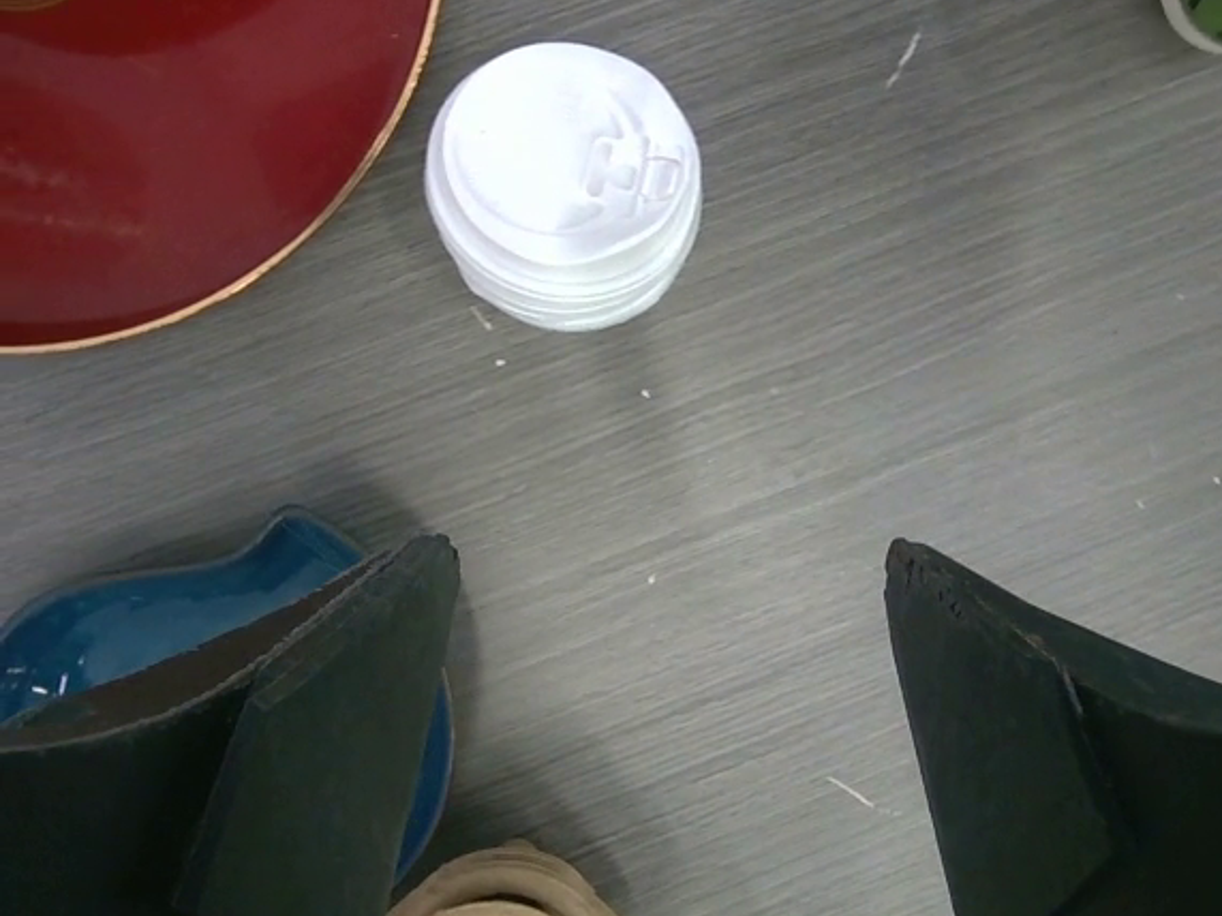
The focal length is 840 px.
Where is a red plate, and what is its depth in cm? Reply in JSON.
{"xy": [206, 84], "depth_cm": 29.3}
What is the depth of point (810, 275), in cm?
32.2
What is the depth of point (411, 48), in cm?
28.1
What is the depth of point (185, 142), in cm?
29.4
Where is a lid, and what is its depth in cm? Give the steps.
Position in the image: (568, 144)
Edges: (465, 214), (664, 89)
Size in pixels = √((664 - 465)² + (214 - 89)²) = 235 px
Actual size ≈ 7.6 cm
Distance = focal length × actual size / size in pixels = 840 × 7.6 / 235 = 27.2 cm
